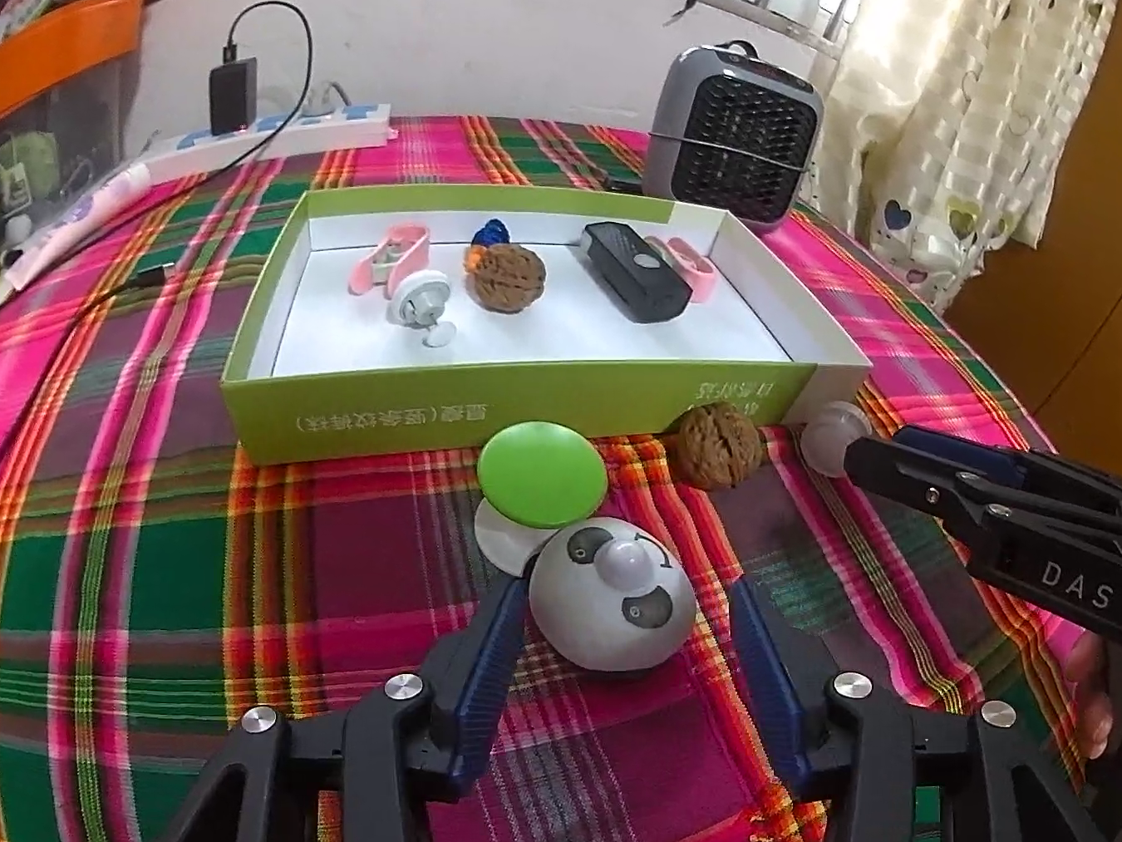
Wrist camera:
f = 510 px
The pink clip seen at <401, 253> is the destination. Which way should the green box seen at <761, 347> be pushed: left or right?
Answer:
left
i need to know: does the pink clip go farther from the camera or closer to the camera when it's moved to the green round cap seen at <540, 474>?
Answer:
closer
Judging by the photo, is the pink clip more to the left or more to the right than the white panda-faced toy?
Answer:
left
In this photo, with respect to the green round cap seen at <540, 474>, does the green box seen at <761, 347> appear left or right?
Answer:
right
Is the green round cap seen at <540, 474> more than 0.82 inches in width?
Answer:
yes
